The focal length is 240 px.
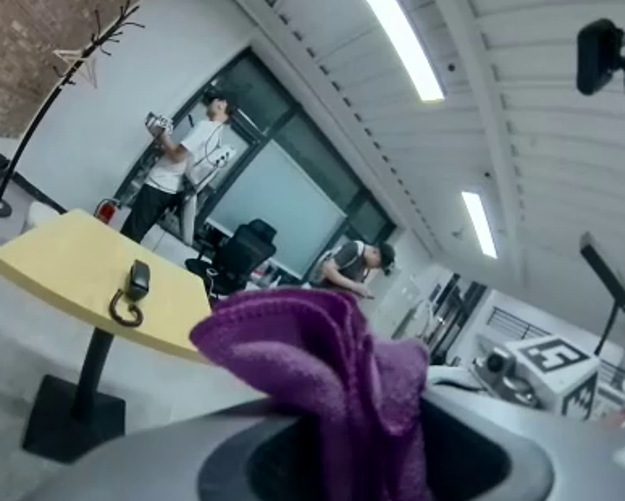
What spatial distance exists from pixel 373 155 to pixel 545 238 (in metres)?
2.322

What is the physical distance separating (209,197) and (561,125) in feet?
10.504

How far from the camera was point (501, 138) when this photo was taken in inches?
54.06

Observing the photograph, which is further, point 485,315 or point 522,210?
point 485,315

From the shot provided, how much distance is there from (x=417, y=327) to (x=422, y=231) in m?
1.824

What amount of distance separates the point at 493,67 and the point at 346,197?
254.7cm

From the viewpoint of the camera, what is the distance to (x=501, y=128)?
4.394ft

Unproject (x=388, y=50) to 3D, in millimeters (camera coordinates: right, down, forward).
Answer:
(532, -1644, 1623)

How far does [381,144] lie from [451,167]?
3.120 feet

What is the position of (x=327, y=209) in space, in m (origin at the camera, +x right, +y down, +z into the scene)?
(0.196, -0.584, 3.423)

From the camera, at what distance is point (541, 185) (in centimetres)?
149.8

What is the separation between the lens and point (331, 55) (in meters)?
2.094

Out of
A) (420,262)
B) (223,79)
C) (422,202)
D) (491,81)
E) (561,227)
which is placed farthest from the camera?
(420,262)

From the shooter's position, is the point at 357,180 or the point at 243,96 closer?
the point at 243,96

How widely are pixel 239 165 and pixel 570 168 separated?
3.104 metres

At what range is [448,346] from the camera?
15.229 feet

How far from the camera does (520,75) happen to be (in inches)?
39.66

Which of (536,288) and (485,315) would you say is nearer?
(536,288)

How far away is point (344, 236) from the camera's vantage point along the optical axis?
3645mm

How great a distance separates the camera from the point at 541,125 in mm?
1139

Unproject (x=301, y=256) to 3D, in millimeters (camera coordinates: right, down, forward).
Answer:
(-162, 78, 3444)

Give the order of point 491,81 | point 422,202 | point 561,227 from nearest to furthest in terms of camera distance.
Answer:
point 491,81 < point 561,227 < point 422,202

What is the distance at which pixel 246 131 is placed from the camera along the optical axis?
8.594 feet
